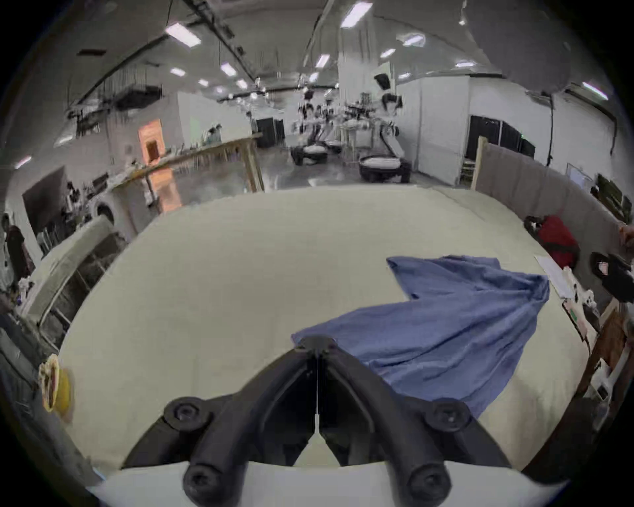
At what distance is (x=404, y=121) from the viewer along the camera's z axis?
2.665m

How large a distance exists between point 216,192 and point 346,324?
2893mm

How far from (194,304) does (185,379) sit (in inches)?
6.33

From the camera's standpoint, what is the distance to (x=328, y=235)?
1.664 ft

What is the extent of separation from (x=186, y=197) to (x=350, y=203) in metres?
3.014

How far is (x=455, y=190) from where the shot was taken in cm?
85.7

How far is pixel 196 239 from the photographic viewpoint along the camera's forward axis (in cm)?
53.0

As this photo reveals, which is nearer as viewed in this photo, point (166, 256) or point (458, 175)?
point (166, 256)

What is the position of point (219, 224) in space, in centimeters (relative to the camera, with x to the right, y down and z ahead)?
(-34.4, -10.6, 60.0)

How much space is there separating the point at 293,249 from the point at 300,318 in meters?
0.201

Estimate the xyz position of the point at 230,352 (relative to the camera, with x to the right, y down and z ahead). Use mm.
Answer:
(-137, 155, 251)

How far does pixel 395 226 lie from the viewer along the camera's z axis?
53.4 cm

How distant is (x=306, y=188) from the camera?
836mm

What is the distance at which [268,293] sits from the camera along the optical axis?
0.349 m

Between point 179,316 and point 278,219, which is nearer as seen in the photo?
point 179,316

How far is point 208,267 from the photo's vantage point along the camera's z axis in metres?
0.417

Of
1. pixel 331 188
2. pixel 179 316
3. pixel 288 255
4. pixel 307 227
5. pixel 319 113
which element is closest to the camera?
pixel 179 316

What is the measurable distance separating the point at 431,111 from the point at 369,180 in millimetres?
1681

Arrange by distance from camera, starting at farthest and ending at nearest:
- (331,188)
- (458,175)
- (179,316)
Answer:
(458,175)
(331,188)
(179,316)

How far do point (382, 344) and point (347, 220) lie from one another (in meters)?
0.400

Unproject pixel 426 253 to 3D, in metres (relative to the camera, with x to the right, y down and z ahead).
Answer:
(0.278, -0.003, 0.428)

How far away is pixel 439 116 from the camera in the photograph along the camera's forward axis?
75.00 inches

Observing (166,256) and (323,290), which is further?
(166,256)
